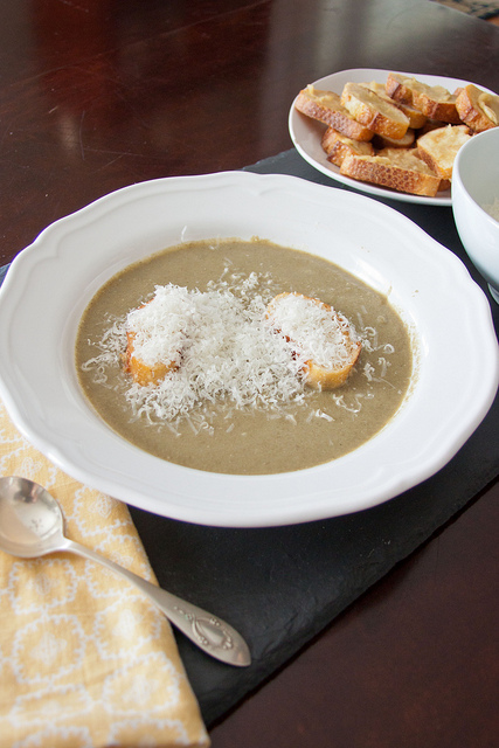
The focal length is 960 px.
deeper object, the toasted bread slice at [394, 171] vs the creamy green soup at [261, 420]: The toasted bread slice
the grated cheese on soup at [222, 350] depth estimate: 0.476 m
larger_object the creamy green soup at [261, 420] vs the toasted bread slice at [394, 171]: The creamy green soup
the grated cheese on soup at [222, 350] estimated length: 0.123 m
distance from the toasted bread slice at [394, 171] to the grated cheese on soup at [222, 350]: 0.168 m
